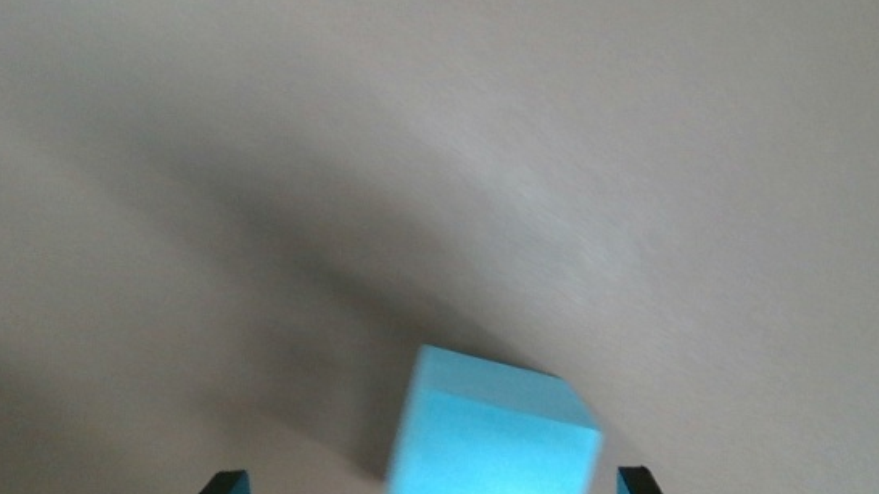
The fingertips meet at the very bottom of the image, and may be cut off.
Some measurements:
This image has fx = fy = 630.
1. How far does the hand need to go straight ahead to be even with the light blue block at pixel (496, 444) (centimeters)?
2.2 cm
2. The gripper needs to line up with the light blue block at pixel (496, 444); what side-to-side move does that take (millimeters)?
Right: 17 mm
